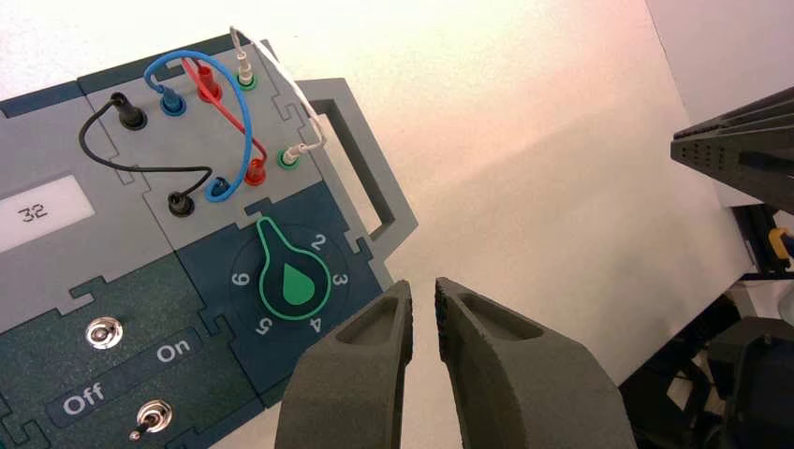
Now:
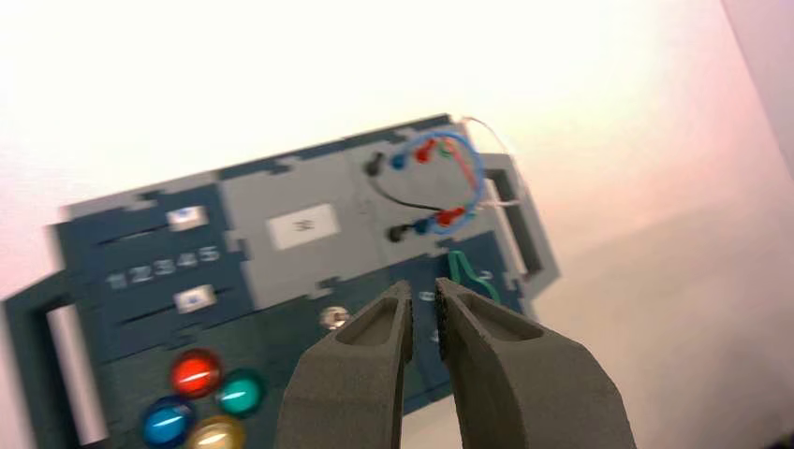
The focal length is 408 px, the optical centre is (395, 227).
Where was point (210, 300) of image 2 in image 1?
out of view
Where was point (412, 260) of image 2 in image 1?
[211, 237]
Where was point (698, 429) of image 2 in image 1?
[593, 351]
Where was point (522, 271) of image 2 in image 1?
[375, 226]
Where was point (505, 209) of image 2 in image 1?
[340, 150]
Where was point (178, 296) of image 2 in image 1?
out of view
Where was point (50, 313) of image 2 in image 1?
out of view
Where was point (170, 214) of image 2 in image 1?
out of view
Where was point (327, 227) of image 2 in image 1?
[73, 210]
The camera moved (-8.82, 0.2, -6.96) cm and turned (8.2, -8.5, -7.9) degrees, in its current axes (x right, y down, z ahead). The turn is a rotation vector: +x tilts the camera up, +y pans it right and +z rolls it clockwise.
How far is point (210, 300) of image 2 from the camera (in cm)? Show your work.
In image 1: out of view, so can't triangulate
Estimated depth ≈ 28.1 cm
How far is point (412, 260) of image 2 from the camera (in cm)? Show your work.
In image 1: (211, 237)
Lens distortion: small
With the camera's turn undone = (211, 237) rotated by (-8.2, 8.5, 7.9) degrees = (275, 273)
Shift in x = 275 - 412 = -137 px
Pixels from centre = 275 - 395 = -120 px
Depth = (focal length × move right - pixels from centre × move ahead) / shift = (408 × (-8.82) - (-120) × (-6.96)) / (-137) = (-3598.56 - 835.2) / (-137) = -4433.76 / (-137) = 32.4 cm
